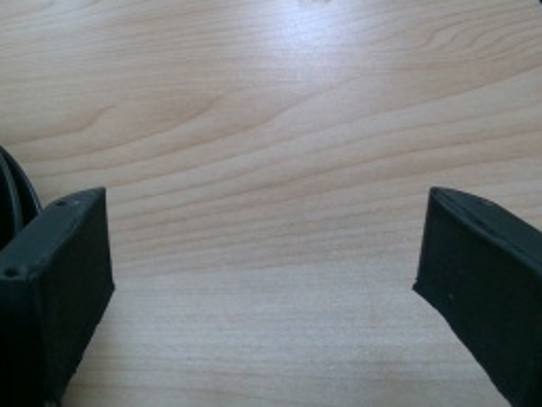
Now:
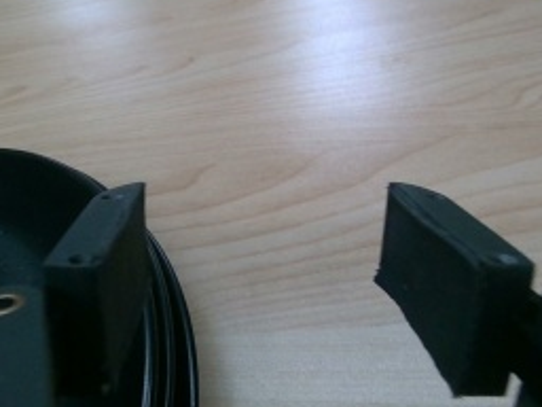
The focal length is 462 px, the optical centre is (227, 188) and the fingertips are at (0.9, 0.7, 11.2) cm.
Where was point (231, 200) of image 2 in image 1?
[128, 142]
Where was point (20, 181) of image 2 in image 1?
out of view
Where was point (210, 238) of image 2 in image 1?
[102, 181]
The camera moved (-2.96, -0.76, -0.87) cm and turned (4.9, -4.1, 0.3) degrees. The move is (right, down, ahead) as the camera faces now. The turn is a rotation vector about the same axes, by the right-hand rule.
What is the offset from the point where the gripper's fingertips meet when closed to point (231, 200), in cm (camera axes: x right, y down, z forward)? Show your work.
Same point in image 1: (128, 142)
Lens distortion: small
With the camera's turn undone = (128, 142) rotated by (-4.9, 4.1, -0.3) degrees = (162, 182)
Shift in x = 162 - 231 = -69 px
Pixels from centre = 162 - 227 = -65 px
Depth = (focal length × move right - pixels from centre × move ahead) / shift = (462 × (-2.96) - (-65) × (-0.87)) / (-69) = (-1367.52 - 56.55) / (-69) = -1424.07 / (-69) = 20.6 cm
Right of the camera = (x - centre x) × depth / focal length = (231 - 227) × 20.6 / 462 = 0.2 cm
Down from the camera = (y - centre y) × depth / focal length = (200 - 188) × 20.6 / 462 = 0.5 cm
From the fingertips = (right, down, depth) - fingertips = (0.2, 0.5, 20.6) - (0.9, 0.7, 11.2) = (-0.7, -0.2, 9.4) cm
Between the fingers? no
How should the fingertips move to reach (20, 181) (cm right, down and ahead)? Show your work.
Same point in image 1: out of view, so can't triangulate
Depth by eye ≈ 19.0 cm
Right of the camera = (x - centre x) × depth / focal length = (20 - 227) × 19.0 / 462 = -8.5 cm
Down from the camera = (y - centre y) × depth / focal length = (181 - 188) × 19.0 / 462 = -0.3 cm
From the fingertips = (right, down, depth) - fingertips = (-8.5, -0.3, 19.0) - (0.9, 0.7, 11.2) = (-9.4, -1.0, 7.8) cm
Between the fingers? no
